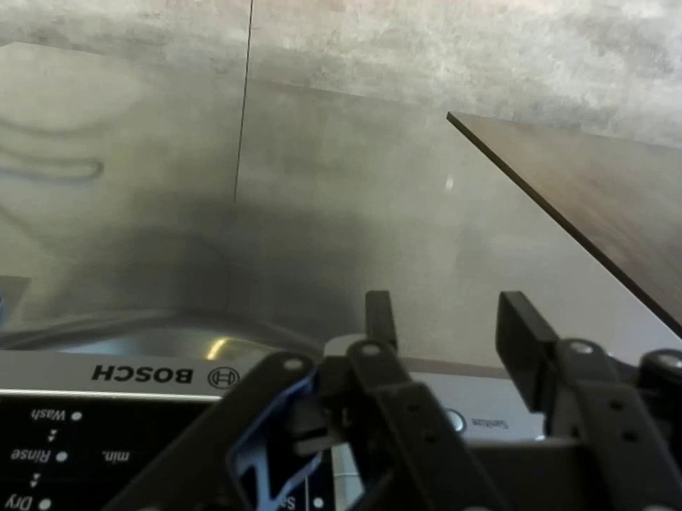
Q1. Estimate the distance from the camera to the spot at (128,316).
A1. 25.2cm

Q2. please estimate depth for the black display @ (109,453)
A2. 16.9cm

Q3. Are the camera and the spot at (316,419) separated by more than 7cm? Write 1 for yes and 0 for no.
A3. 1

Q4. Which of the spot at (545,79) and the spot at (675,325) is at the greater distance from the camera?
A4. the spot at (545,79)

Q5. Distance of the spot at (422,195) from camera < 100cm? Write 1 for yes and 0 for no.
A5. 1

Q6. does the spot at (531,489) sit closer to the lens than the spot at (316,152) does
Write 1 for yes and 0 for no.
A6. 1

